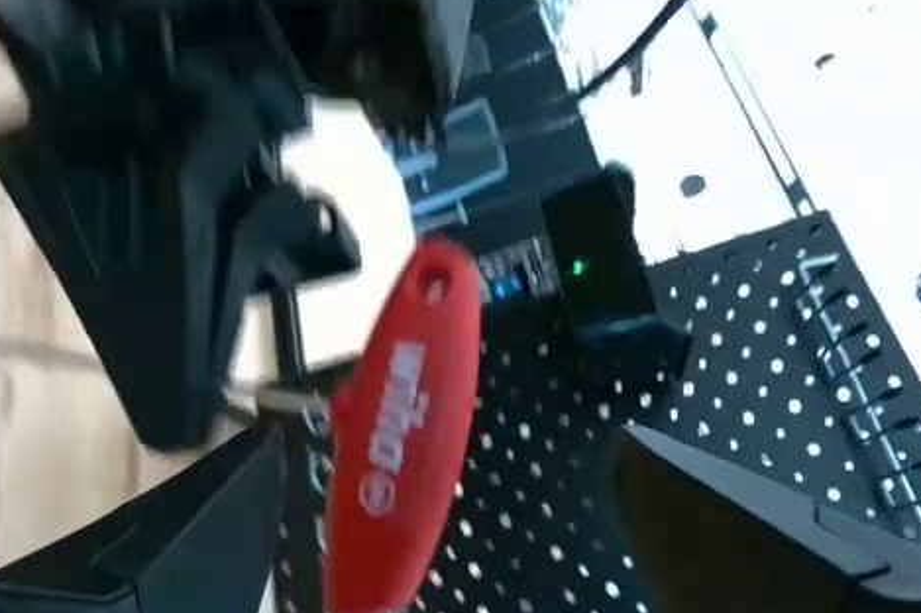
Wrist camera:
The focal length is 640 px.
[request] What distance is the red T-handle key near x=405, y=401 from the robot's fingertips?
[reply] 16 millimetres
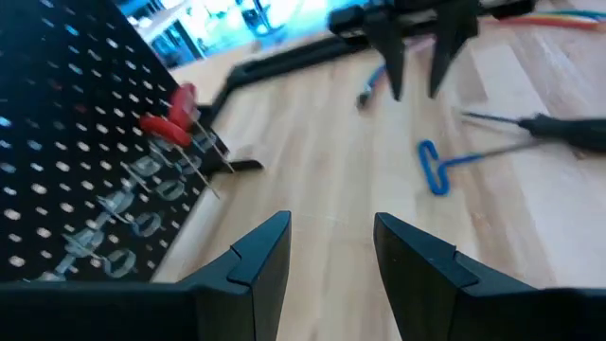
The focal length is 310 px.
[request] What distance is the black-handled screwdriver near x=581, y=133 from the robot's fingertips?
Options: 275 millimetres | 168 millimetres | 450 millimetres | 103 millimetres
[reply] 275 millimetres
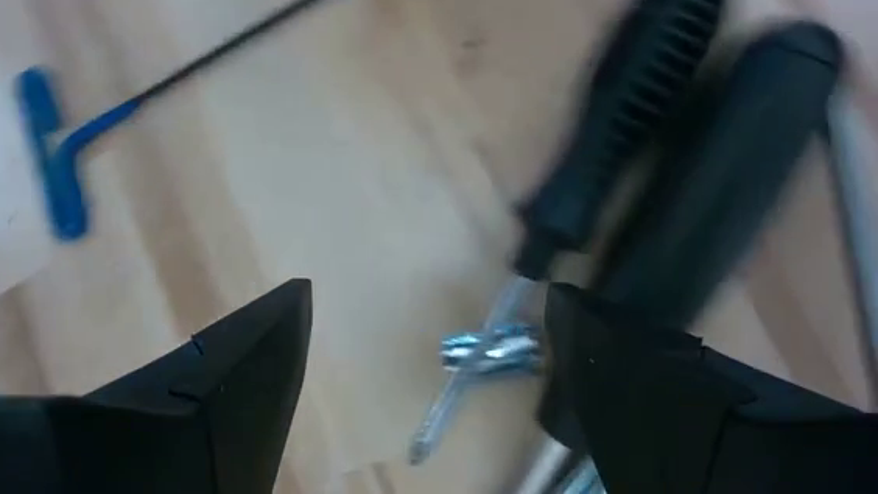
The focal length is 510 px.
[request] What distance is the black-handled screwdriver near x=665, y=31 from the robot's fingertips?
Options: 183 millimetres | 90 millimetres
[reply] 90 millimetres
